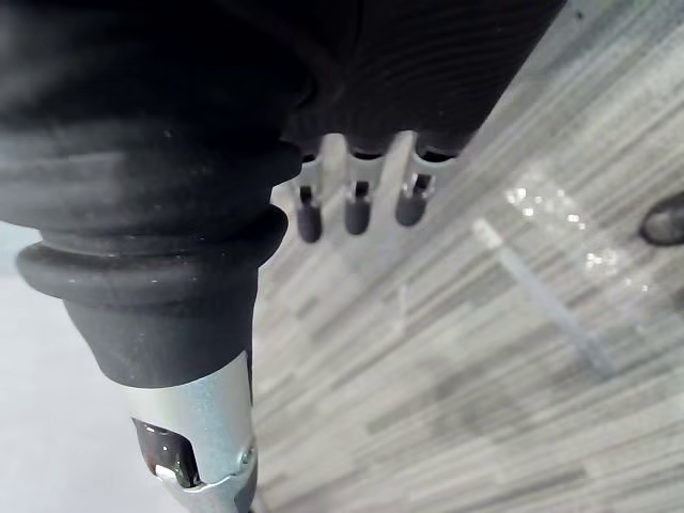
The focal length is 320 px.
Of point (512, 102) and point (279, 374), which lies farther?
point (279, 374)

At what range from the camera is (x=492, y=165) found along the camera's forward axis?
1.745 feet

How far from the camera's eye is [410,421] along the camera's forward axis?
69.8 cm

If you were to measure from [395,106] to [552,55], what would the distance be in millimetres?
544

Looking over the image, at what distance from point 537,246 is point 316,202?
48.0 centimetres

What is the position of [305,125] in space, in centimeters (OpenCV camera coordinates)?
(-0.9, -4.5, 10.0)

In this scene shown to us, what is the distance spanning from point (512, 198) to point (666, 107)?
20.8 cm

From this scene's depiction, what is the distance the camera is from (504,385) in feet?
1.908

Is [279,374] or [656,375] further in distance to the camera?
[279,374]

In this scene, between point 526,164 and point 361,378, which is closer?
point 526,164

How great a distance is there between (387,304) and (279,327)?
335 millimetres

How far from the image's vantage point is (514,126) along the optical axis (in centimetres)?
50.6

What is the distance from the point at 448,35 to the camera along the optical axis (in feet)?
0.226

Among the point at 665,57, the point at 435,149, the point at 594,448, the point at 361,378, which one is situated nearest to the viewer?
the point at 435,149

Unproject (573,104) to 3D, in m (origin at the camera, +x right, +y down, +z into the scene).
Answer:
(0.343, -0.239, 0.461)

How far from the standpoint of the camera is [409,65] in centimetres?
7.6

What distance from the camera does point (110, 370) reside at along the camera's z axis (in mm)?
64

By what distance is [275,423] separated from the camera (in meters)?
0.950

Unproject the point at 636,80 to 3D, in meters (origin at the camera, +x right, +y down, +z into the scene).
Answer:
(0.403, -0.254, 0.421)

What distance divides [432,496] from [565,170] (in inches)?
27.05

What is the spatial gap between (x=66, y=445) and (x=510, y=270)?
1.109 m

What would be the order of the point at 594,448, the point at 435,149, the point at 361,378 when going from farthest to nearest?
1. the point at 361,378
2. the point at 594,448
3. the point at 435,149

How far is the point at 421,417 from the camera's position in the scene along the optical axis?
0.683m
